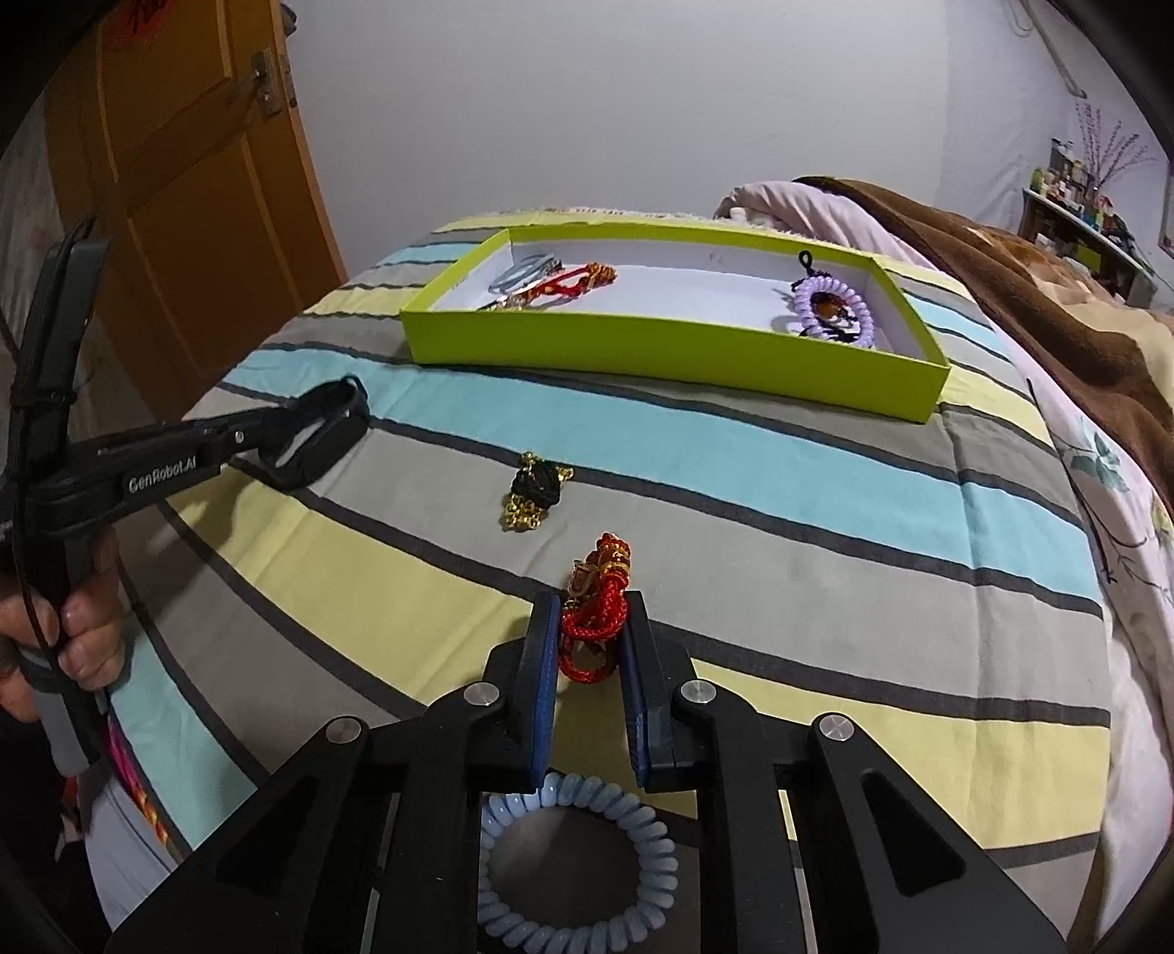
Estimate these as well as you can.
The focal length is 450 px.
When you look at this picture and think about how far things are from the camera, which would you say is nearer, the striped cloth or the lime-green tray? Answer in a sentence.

Weighing the striped cloth against the lime-green tray for camera distance, the nearer is the striped cloth.

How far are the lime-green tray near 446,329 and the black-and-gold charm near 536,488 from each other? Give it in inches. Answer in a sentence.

Taking depth into account, the lime-green tray near 446,329 and the black-and-gold charm near 536,488 are 4.4 in apart.

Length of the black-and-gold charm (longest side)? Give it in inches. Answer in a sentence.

Tip to tip, the black-and-gold charm measures about 1.1 in.

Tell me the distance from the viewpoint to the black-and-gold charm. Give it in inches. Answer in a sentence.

The range from the camera to the black-and-gold charm is 6.2 in.

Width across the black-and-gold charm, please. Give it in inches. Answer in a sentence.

In reality, the black-and-gold charm is 0.7 in wide.

